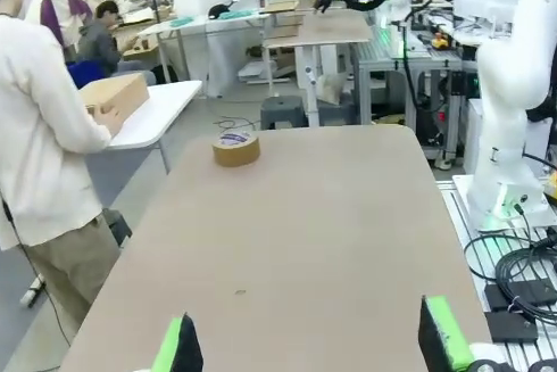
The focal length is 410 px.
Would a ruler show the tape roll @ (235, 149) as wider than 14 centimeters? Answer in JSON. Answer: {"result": false}
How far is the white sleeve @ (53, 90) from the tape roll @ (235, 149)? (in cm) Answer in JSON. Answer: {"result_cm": 44}
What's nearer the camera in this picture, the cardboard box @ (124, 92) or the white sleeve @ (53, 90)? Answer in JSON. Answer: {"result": "white sleeve"}
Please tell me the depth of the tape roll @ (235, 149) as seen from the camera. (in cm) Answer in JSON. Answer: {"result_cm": 92}
